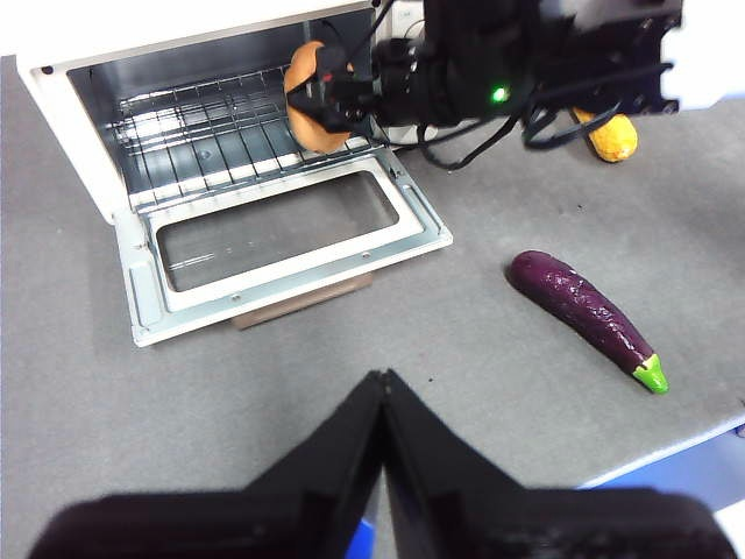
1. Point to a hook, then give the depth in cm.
not in view
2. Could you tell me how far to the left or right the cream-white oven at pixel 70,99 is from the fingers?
left by 24.0 cm
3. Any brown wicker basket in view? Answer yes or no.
no
